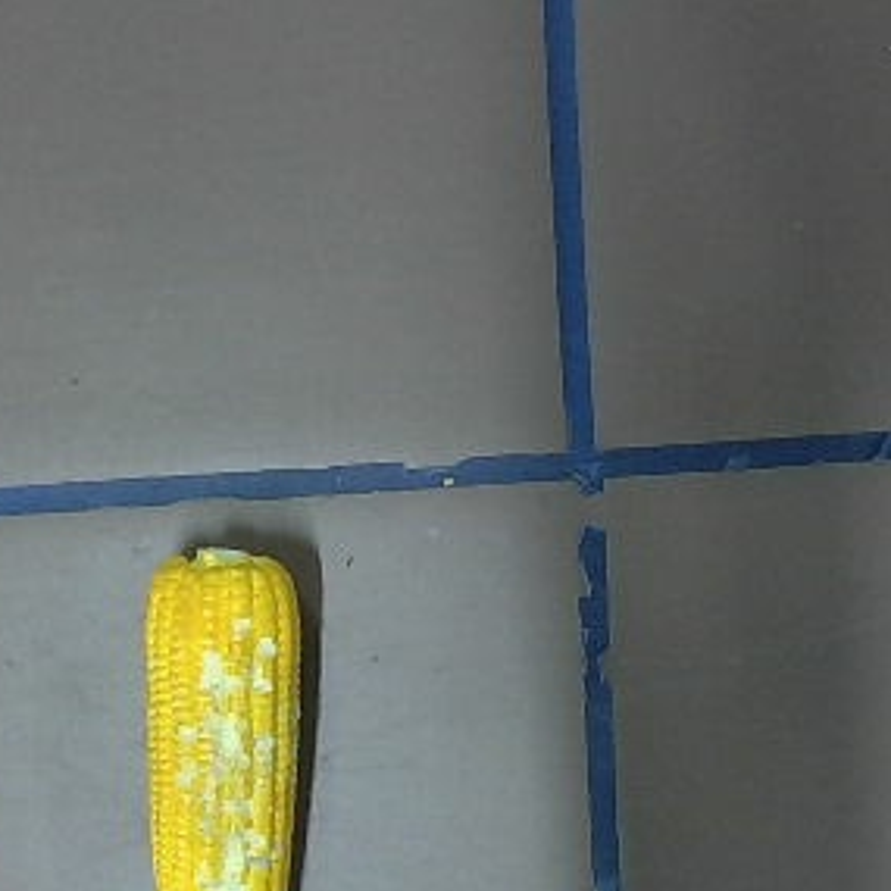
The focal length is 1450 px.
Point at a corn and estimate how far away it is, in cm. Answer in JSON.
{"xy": [220, 608], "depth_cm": 46.8}
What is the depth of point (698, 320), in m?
0.494
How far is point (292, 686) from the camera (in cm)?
48.6
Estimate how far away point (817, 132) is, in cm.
48.2
